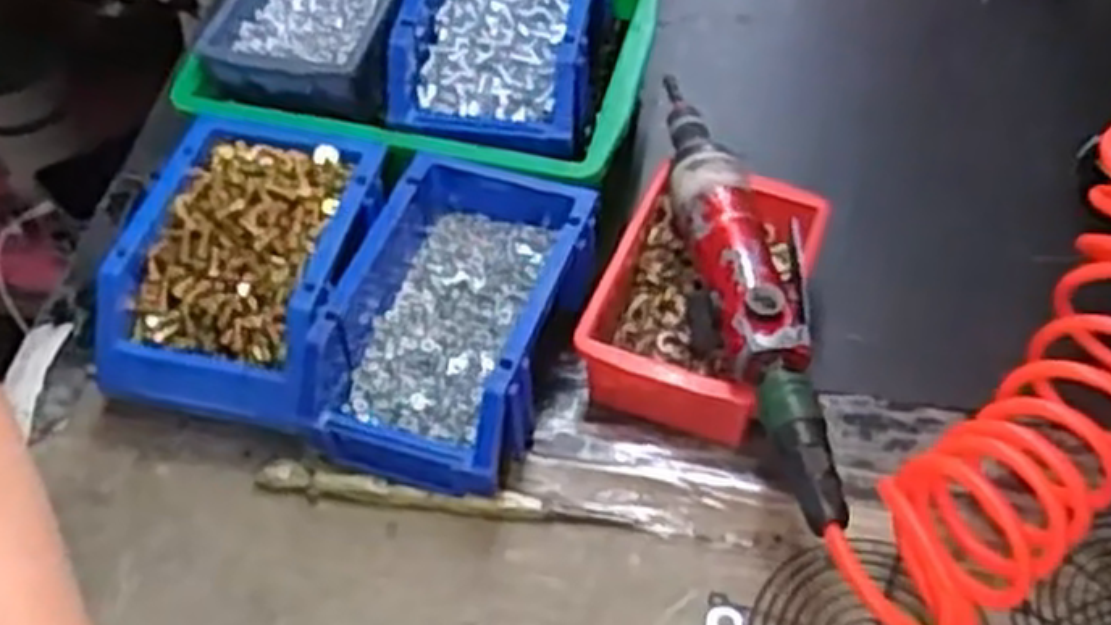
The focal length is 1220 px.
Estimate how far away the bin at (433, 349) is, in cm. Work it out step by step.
Endpoints: (511, 172), (387, 480)
Actual size ≈ 16.7 cm
Apparent size = √((511 - 387)² + (480 - 172)²) = 332 px
Depth = focal length × actual size / apparent size = 1220 × 16.7 / 332 = 61.4 cm
